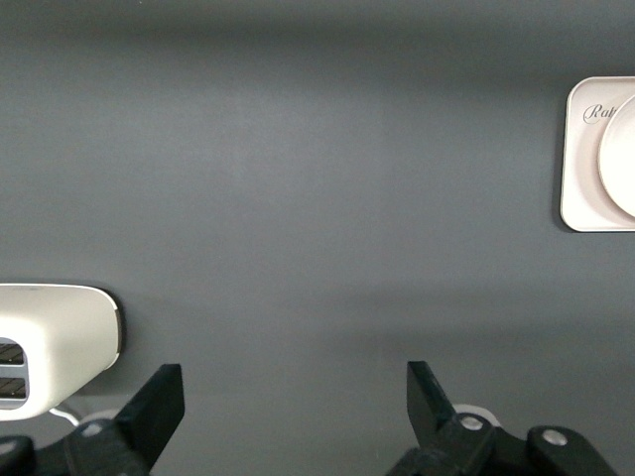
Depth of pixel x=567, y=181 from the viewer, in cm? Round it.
Close to 56 cm.
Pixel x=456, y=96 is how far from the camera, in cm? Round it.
56 cm, roughly.
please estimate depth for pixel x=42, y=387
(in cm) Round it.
Close to 45 cm.
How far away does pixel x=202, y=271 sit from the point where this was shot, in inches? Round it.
It's about 23 in away.
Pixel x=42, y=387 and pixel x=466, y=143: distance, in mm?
About 640 mm apart.
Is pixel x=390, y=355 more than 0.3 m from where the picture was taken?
Yes.
